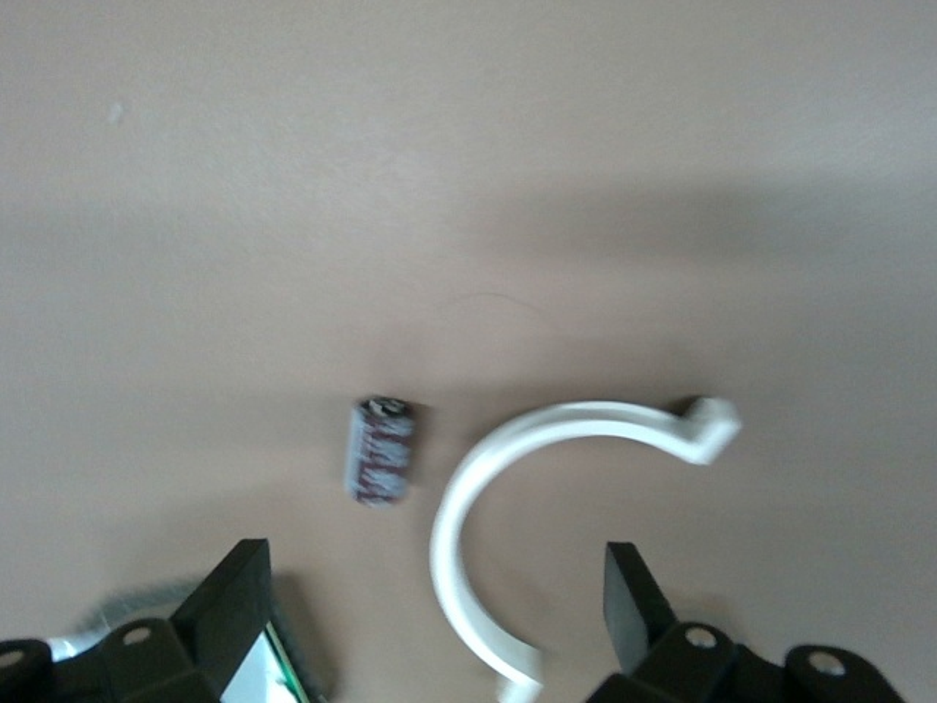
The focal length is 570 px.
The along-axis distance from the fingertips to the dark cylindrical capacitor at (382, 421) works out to 104 mm.
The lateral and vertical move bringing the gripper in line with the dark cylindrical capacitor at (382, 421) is 32 mm to the left and 24 mm up.
